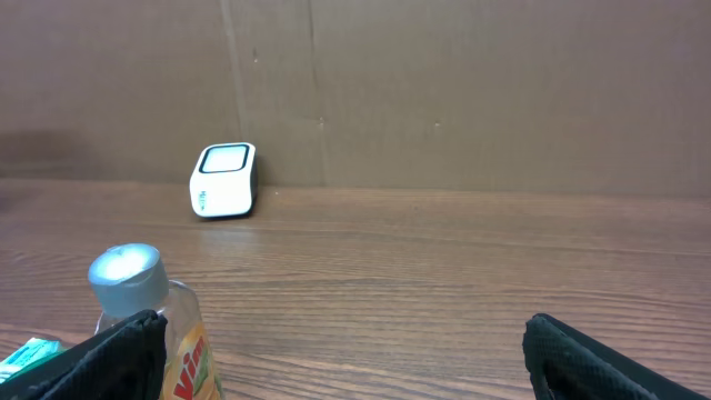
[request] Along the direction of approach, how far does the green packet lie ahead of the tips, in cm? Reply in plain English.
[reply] The green packet lies ahead of the gripper tips, along the gripper axis, by 14.7cm.
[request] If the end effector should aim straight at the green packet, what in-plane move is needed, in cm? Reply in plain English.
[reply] To point right at the green packet, I need to shift 26.6cm left and 17.0cm down.
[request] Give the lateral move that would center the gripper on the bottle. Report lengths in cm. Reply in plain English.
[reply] The lateral move that lines the hand up with the bottle is 10.3cm left.
